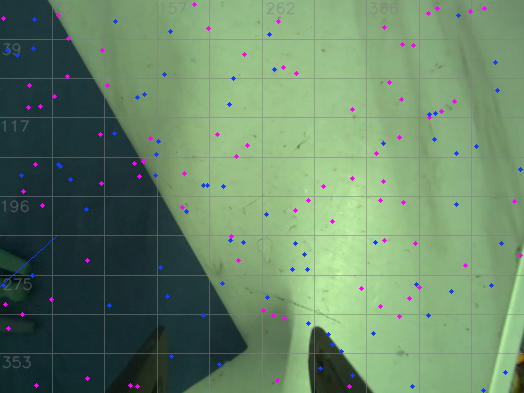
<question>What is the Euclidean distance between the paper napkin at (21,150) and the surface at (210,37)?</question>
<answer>~9.8 centimetres</answer>
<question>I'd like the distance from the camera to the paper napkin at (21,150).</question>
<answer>~10.7 centimetres</answer>
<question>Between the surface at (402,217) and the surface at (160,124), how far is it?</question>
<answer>~11.5 centimetres</answer>
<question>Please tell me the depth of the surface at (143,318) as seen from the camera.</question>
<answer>~11.0 centimetres</answer>
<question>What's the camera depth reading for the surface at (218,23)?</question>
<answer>~11.5 centimetres</answer>
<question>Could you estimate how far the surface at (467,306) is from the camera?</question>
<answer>~12.0 centimetres</answer>
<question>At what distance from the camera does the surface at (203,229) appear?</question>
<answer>~11.3 centimetres</answer>
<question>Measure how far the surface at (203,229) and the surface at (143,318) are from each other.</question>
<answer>~4.6 centimetres</answer>
